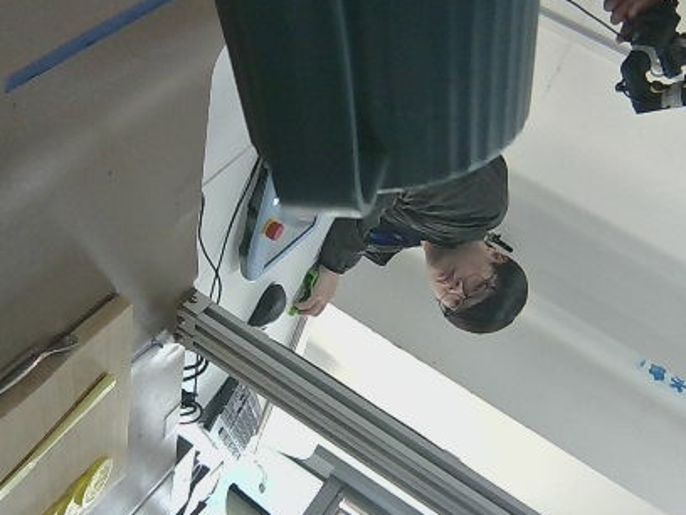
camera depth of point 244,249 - 117.2 centimeters
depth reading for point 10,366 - 57.4 centimeters
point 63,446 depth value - 69.6 centimeters
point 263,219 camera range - 112.7 centimeters
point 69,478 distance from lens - 75.3 centimeters
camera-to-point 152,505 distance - 113.3 centimeters
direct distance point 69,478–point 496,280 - 123.1 centimeters
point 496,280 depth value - 180.4 centimeters
